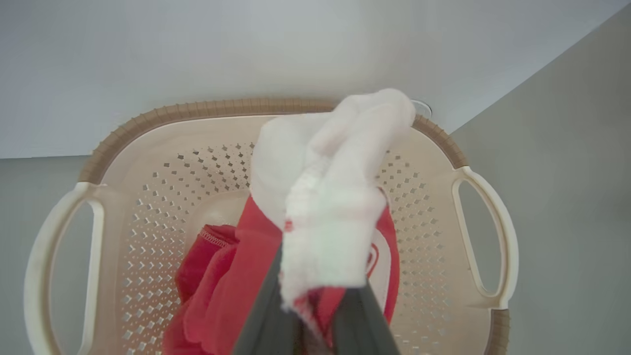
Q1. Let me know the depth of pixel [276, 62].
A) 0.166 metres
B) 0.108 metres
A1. A)

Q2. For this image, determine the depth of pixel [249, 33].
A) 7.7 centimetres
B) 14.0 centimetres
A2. B)

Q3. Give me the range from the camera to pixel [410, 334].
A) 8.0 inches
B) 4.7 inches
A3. A)

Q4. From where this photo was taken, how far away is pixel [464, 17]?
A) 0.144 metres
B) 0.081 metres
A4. A)

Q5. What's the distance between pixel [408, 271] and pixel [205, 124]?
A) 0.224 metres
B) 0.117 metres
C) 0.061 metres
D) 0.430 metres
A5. A)

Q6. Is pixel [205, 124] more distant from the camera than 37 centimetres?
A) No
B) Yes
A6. A)

